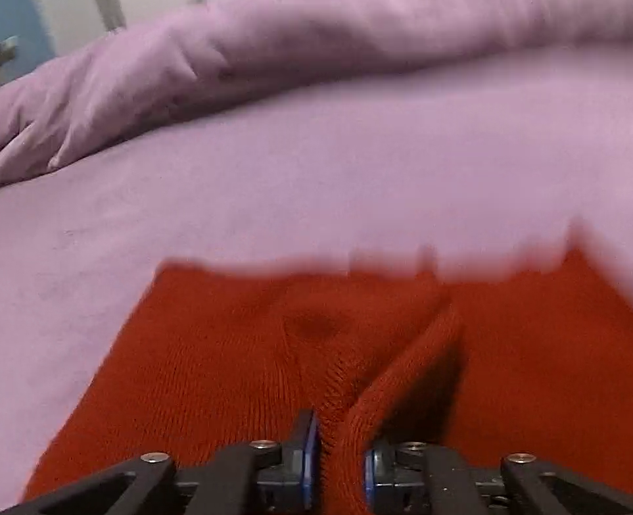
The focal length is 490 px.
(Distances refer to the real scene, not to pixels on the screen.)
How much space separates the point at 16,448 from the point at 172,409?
16.6 centimetres

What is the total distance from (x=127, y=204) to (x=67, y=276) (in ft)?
0.413

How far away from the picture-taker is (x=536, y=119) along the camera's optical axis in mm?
434

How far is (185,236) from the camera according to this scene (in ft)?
1.340

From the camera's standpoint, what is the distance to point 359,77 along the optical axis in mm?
648

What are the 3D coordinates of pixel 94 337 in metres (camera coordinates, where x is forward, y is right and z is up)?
(0.322, -0.160, -0.054)

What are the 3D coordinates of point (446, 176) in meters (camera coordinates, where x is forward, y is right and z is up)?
(0.378, 0.103, 0.066)

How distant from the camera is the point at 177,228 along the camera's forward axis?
425mm

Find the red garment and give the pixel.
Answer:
(213, 360)

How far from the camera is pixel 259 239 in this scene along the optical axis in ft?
1.211

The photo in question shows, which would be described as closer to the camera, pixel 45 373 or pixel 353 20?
pixel 45 373

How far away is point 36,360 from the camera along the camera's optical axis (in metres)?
0.318

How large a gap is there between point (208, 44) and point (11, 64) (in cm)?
172.4

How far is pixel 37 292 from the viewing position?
0.408 metres

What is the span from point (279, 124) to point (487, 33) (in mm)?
304

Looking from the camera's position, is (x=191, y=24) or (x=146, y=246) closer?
(x=146, y=246)

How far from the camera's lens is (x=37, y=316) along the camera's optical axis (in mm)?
372

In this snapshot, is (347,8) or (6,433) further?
(347,8)
